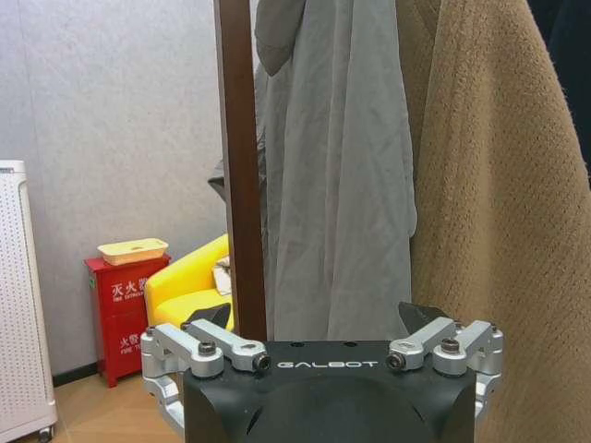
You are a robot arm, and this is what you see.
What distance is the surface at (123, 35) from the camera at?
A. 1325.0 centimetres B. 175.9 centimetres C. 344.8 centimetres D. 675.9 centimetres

B

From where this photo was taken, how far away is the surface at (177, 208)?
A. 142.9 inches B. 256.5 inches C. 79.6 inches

C

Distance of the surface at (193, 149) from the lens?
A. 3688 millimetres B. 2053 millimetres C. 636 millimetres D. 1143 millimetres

B

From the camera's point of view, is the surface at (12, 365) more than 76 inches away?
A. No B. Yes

A

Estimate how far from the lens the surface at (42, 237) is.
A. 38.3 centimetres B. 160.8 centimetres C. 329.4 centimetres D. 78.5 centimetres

B

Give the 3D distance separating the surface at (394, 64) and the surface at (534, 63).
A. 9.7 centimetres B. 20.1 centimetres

A

